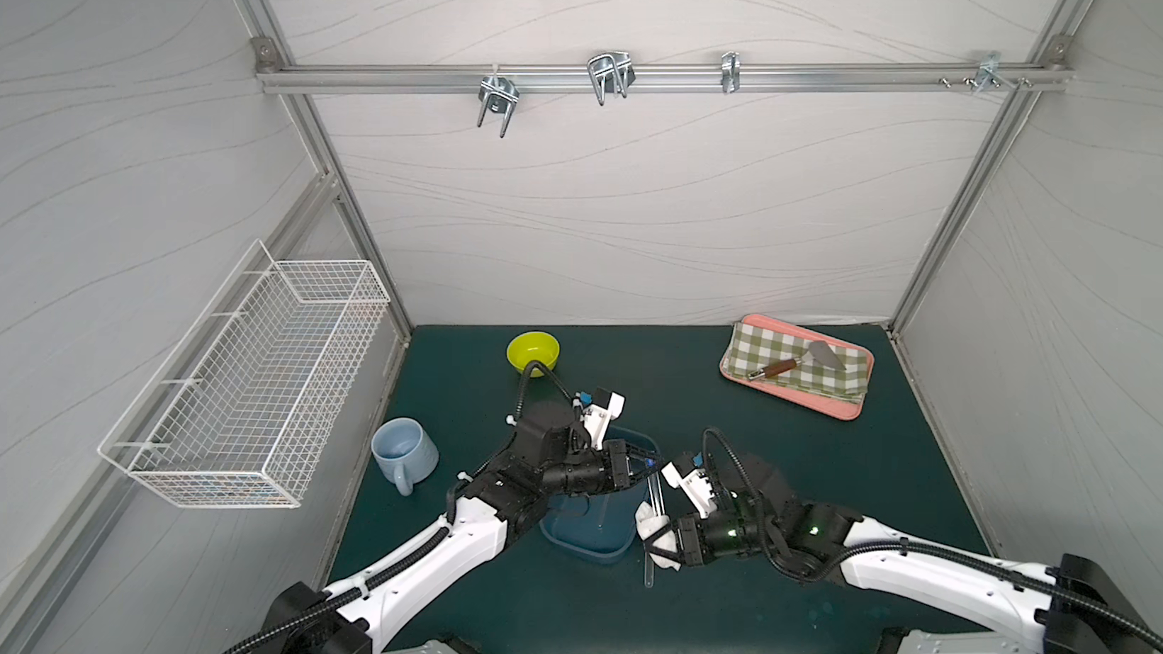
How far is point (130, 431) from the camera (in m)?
0.576
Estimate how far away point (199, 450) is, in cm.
63.5
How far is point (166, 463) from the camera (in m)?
0.591
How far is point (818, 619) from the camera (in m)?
0.826
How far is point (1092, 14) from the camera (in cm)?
75.5
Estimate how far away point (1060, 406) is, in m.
0.808
